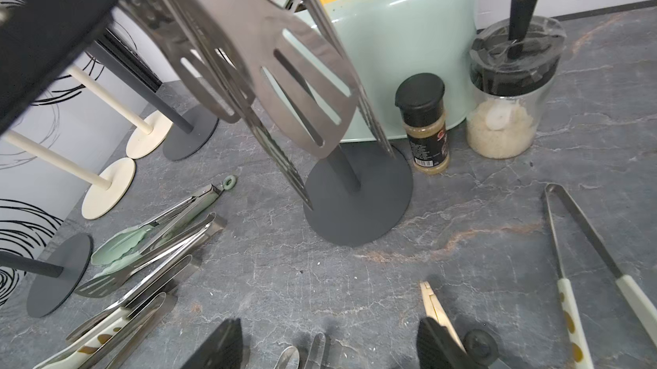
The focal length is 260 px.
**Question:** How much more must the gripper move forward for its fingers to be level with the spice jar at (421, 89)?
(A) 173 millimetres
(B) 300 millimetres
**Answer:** (A)

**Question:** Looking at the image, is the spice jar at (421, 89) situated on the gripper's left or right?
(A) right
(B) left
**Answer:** (A)

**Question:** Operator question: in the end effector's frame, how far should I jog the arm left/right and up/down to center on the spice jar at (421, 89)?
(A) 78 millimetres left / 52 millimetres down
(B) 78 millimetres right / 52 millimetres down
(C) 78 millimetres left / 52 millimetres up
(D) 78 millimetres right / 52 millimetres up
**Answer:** (D)

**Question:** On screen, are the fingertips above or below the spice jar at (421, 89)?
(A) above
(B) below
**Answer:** (B)

